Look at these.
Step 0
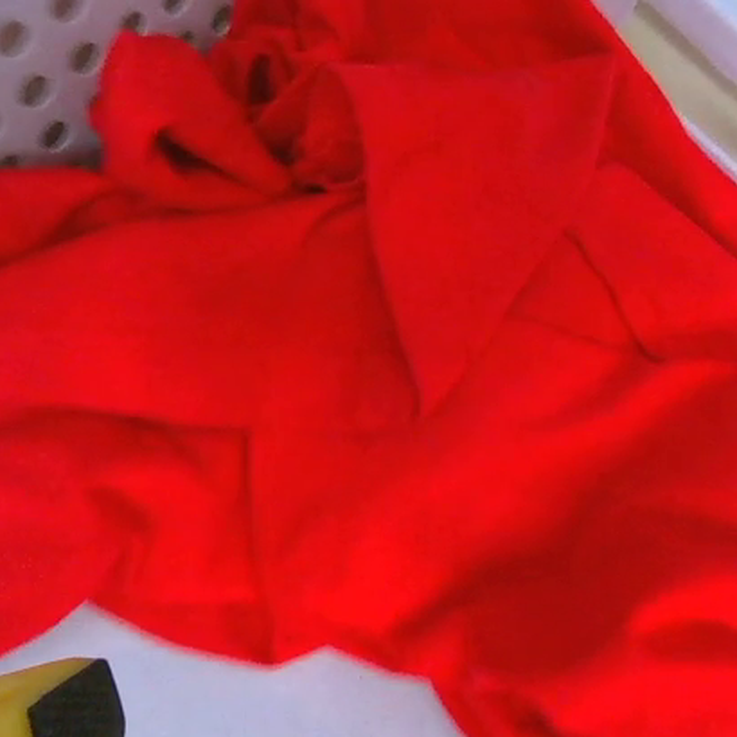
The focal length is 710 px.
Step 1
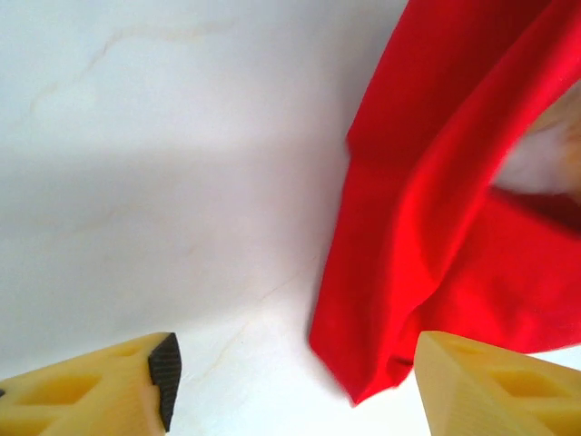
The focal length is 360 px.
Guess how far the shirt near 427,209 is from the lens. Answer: 16.0 cm.
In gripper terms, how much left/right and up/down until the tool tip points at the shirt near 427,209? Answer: Right: 5.9 cm, up: 0.6 cm.
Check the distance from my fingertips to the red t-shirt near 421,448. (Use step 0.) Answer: 8.1 cm.
